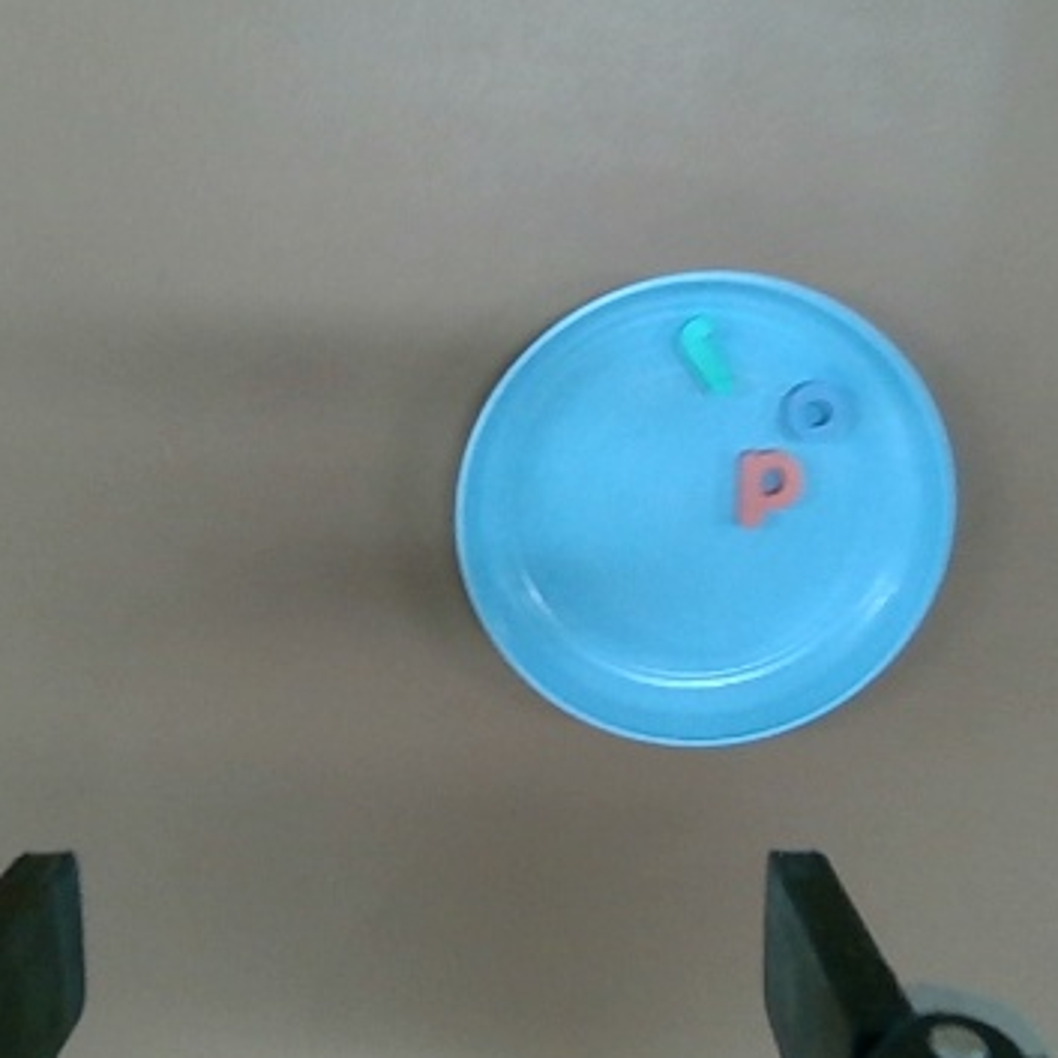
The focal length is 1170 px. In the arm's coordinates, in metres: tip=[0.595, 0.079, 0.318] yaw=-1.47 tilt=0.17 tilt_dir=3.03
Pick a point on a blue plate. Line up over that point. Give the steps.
Blue plate: pixel (567, 609)
Where the gripper would land: (500, 402)
Error right in the image ≈ 0.026 m
Error up in the image ≈ -0.094 m
Image right, in the arm's axes = (cos(yaw), sin(yaw)) = (cos(-1.47), sin(-1.47)) = (0.101, -0.995)
Image up, in the arm's axes = (-sin(yaw), cos(yaw)) = (0.995, 0.101)
Move = error right × image right + error up × image up = 0.026 × (0.101, -0.995) + (-0.094) × (0.995, 0.101) = (-0.091, -0.035) m
Target = tip + move = (0.595, 0.079) + (-0.091, -0.035) = (0.504, 0.044) m
Length of the move = √((-0.091)² + (-0.035)²) = 0.097 m
Lined up to begin with (within 0.02 m)? 0.097 ≥ 0.02, so no
